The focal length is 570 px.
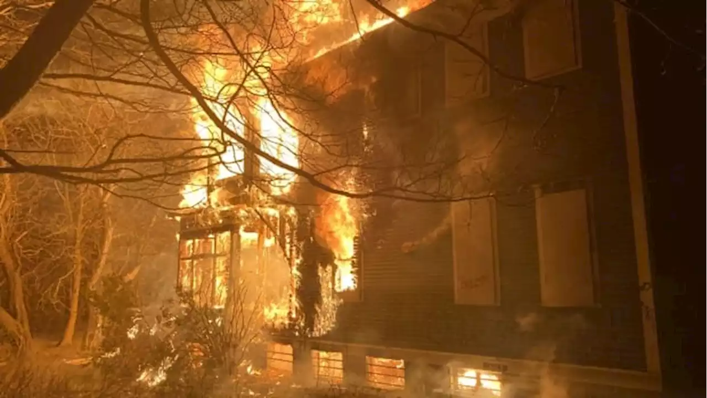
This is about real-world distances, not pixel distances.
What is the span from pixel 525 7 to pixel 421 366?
22.5 ft

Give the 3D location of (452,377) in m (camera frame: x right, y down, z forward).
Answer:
(1.80, 3.25, 10.41)

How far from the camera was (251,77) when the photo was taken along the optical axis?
306 inches

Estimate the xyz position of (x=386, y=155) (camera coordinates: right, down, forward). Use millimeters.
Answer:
(706, -928, 12055)

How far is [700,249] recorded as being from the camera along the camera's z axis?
863 centimetres

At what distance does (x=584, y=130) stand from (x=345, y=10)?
7.27 m

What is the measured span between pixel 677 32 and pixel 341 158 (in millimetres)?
6514

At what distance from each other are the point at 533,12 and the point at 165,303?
975cm

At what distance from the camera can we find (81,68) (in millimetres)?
9312

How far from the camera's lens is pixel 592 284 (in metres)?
8.59

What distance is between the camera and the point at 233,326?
35.7 feet

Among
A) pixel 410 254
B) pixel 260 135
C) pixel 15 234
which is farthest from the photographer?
pixel 15 234

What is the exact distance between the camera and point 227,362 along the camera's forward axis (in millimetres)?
10602

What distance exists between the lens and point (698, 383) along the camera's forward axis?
26.6ft

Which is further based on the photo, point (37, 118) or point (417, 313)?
point (37, 118)

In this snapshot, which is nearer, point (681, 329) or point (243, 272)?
point (681, 329)

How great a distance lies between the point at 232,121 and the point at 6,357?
14.4 metres

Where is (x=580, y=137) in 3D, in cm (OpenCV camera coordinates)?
(365, -99, 916)

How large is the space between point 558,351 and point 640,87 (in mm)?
4212

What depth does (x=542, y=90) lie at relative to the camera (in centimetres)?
975

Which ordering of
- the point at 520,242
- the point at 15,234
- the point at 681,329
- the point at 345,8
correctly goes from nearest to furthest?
the point at 681,329 → the point at 520,242 → the point at 345,8 → the point at 15,234

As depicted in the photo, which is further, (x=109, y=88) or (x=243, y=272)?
(x=243, y=272)

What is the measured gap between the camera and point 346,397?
391 inches
